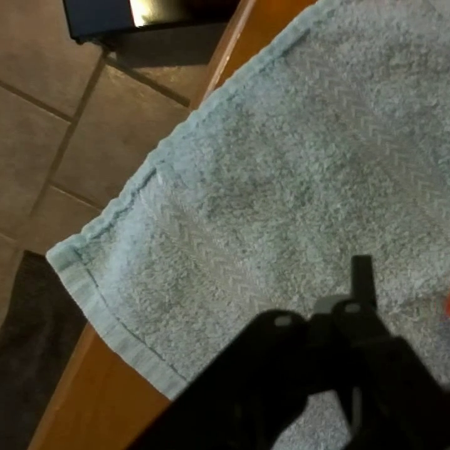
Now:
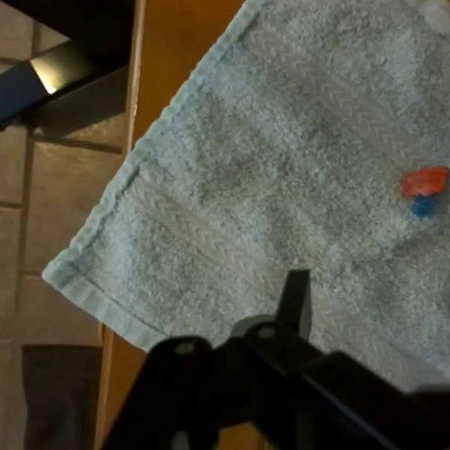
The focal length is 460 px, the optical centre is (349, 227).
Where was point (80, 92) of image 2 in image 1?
[165, 33]
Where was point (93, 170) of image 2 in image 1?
[149, 109]
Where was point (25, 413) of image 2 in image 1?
[4, 312]
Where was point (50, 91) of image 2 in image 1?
[137, 23]
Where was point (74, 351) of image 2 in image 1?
hidden
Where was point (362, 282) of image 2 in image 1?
hidden
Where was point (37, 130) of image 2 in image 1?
[112, 54]
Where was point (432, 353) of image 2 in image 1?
hidden
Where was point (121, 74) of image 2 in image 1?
[207, 30]
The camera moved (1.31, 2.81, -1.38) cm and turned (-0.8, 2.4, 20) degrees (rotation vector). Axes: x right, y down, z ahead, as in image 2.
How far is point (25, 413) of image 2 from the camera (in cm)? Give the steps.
Match in image 1: (4, 312)
Lens distortion: small
Without the rotation = (4, 312) rotated by (0.8, -2.4, -20) degrees = (26, 427)
Disparity in y = 427 - 413 = 14 px
Pixels from centre = 427 - 227 = 200 px
Depth = (focal length * move down - pixels from centre * move ahead) / disparity = (460 * 2.81 - 200 * (-1.38)) / 14 = (1292.6 - (-276)) / 14 = 1568.6 / 14 = 112.0 cm
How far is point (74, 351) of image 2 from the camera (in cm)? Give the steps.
Match in image 1: hidden, so can't triangulate
Depth ≈ 113.2 cm
